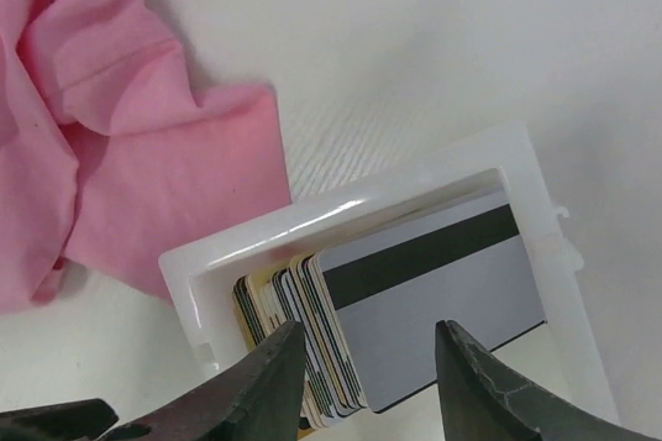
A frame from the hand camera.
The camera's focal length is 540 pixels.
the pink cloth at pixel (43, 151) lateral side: Left.
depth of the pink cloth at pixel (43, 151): 9.7 inches.
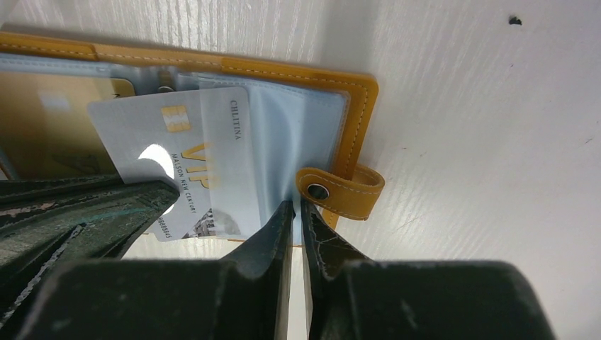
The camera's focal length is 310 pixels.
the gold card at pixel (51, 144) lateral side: Left.
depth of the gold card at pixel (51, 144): 4.9 inches.
